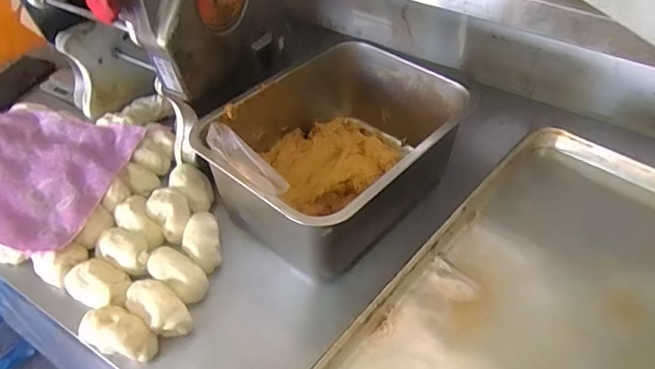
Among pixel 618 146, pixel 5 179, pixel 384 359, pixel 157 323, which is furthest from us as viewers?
pixel 618 146

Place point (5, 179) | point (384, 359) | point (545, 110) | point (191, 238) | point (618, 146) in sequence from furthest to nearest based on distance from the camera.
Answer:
1. point (545, 110)
2. point (618, 146)
3. point (5, 179)
4. point (191, 238)
5. point (384, 359)

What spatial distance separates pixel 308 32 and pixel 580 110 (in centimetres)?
59.8

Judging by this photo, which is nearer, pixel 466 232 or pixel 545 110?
pixel 466 232

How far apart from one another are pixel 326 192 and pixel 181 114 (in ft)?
0.816

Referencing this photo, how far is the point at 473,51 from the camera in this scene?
1006 mm

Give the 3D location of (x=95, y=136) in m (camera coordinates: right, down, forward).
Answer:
(-0.383, -0.079, 0.841)

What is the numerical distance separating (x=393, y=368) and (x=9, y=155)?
0.698m

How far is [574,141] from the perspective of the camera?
69.7 centimetres

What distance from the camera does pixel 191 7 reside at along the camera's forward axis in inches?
24.95

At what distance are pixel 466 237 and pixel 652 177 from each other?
263mm

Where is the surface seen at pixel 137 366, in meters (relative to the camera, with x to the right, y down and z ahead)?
(-0.229, 0.219, 0.608)

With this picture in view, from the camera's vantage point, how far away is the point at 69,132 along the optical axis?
0.856m

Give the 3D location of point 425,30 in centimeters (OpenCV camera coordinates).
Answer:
(20.0, -31.3, 103.9)

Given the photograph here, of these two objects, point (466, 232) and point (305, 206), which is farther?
point (305, 206)

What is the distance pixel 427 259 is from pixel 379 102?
0.354 m

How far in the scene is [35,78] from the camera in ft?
3.463

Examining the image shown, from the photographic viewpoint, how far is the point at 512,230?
625 mm

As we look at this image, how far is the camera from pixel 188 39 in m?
0.644

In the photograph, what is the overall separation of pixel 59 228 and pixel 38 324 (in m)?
0.486

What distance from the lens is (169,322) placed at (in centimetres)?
60.0

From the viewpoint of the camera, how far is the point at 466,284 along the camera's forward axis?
570 mm
